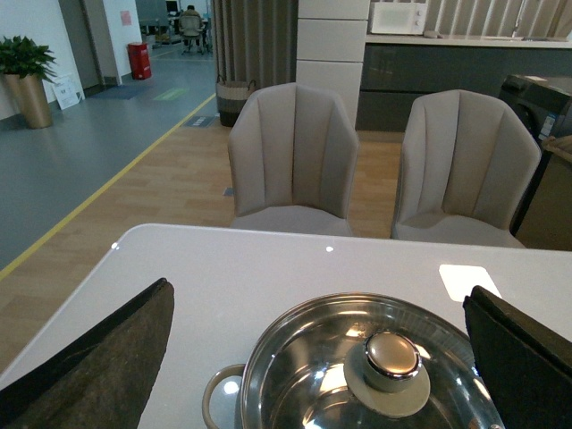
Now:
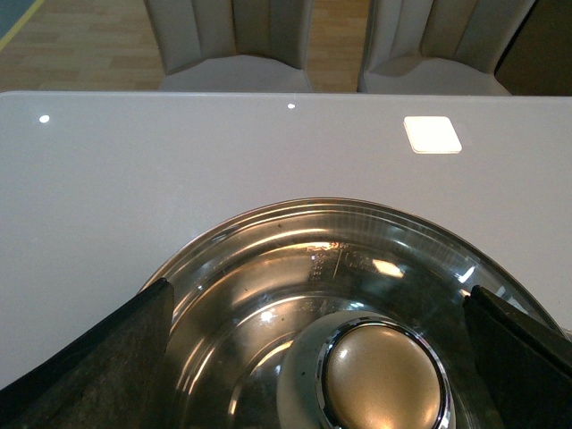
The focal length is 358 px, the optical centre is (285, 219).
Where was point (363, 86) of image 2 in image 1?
[395, 234]
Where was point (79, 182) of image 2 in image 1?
[192, 285]
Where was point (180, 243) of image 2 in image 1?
[260, 331]
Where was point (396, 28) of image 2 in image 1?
[421, 192]
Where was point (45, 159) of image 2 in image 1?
[169, 268]
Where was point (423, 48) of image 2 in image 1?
[445, 207]
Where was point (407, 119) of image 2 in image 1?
[426, 259]
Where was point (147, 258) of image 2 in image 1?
[238, 339]
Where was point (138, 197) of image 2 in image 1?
[231, 299]
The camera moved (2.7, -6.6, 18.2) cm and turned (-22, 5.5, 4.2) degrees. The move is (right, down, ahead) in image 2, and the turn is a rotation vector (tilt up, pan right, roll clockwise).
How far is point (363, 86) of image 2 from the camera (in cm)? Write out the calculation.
Same point in image 1: (395, 234)
Lens distortion: small
Without the rotation = (395, 234) rotated by (22, -5.5, -4.2) degrees = (359, 86)
Shift in x = 359 - 363 = -4 px, too small to triangulate
Depth ≈ 109.8 cm
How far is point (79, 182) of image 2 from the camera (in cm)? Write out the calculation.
Same point in image 1: (192, 285)
Lens distortion: small
Without the rotation = (192, 285) rotated by (22, -5.5, -4.2) degrees = (154, 154)
Shift in x = 154 - 79 = 75 px
Pixels from centre = 154 - 285 = -131 px
Depth = (focal length * move right - pixels from centre * move ahead) / shift = (358 * 2.7 - (-131) * 18.2) / 75 = (966.6 - (-2384.2)) / 75 = 3350.8 / 75 = 44.7 cm
